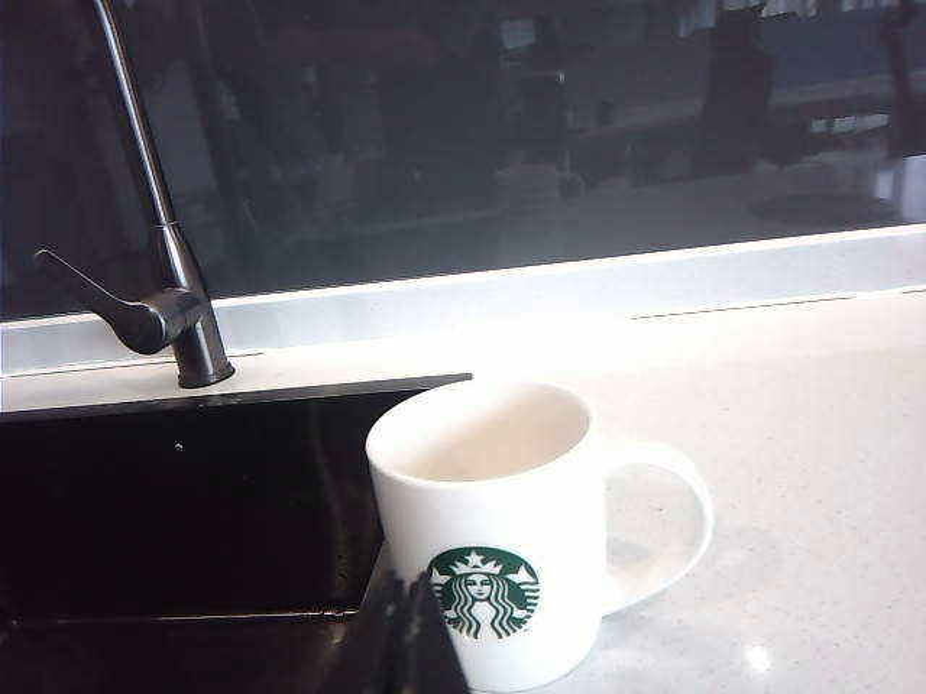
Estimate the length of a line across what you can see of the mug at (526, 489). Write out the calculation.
Actual span ≈ 10.7 cm
Endpoints: (459, 383), (605, 614)
Apparent span = √((605 − 459)² + (614 − 383)²) = 273 px
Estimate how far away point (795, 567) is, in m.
0.283
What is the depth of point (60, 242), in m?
0.643
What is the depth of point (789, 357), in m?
0.483
